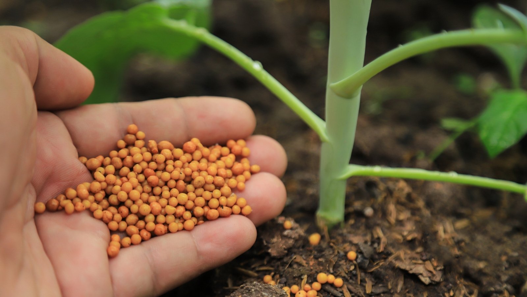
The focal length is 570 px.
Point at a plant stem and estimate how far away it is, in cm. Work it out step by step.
Pixel: (252, 71)
Opposite edges: (167, 18), (326, 136)
Span in pixels = sqrt((326 - 167)^2 + (136 - 18)^2) = 198 px
Real span ≈ 8.0 cm
Depth = focal length * real span / span in pixels = 570 * 8.0 / 198 = 23.0 cm
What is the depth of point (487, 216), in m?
0.267
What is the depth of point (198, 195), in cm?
23.2
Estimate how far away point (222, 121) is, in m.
0.248
